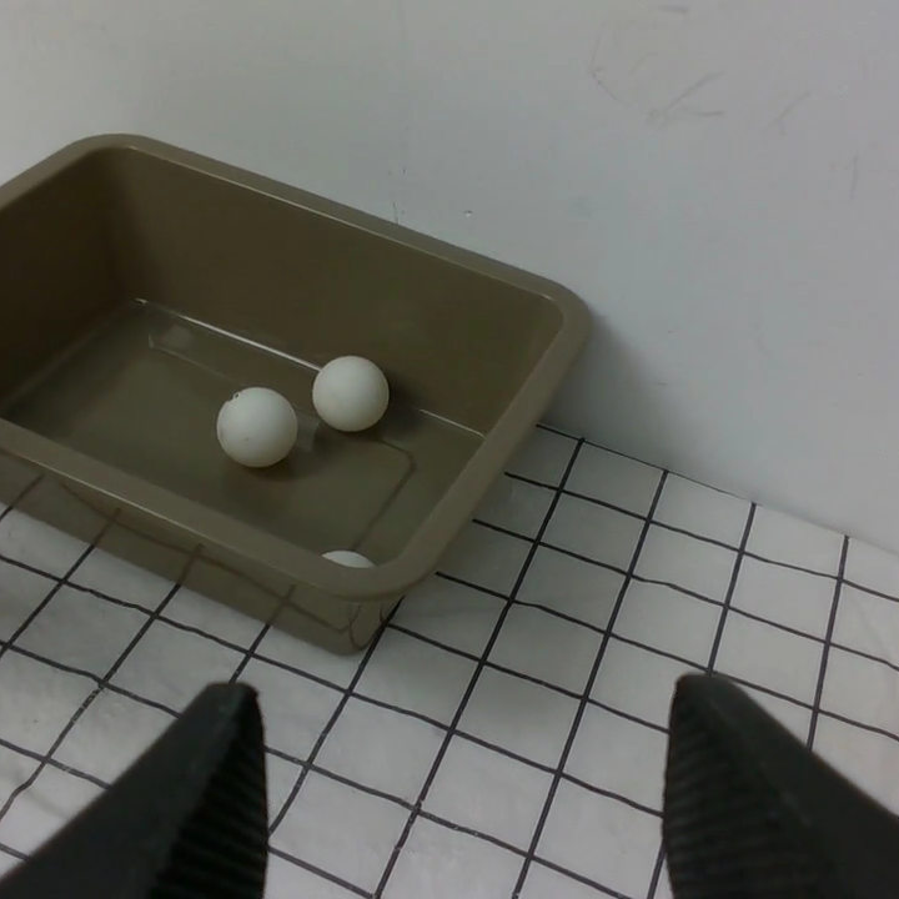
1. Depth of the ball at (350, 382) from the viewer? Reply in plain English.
The distance between the lens and the ball at (350, 382) is 573 millimetres.
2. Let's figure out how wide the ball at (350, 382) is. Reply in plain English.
The estimated width of the ball at (350, 382) is 39 millimetres.
